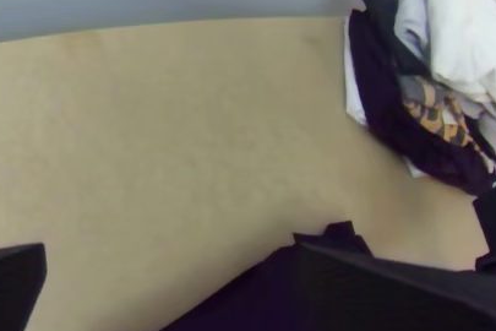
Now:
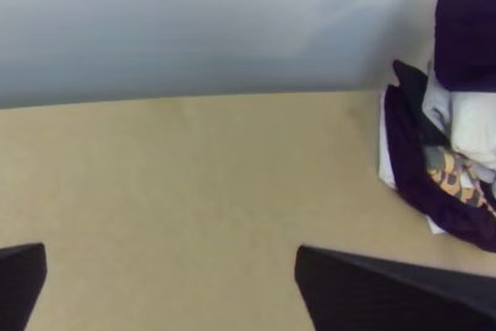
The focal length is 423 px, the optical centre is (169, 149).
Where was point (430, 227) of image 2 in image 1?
[410, 170]
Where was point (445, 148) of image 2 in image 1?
[424, 78]
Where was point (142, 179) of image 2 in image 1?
[54, 132]
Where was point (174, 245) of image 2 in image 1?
[97, 211]
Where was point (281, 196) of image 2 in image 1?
[229, 141]
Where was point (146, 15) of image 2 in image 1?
out of view
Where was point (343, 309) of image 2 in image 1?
on the gripper
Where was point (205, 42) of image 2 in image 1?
out of view
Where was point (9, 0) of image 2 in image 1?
out of view
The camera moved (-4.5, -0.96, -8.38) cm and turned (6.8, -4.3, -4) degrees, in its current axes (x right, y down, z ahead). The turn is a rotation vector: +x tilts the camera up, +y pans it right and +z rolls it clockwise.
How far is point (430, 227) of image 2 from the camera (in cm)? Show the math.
Same point in image 1: (410, 170)
Lens distortion: too large to triangulate
Depth ~ 57.1 cm
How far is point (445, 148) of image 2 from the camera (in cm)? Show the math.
Same point in image 1: (424, 78)
Lens distortion: too large to triangulate
Depth ~ 49.6 cm
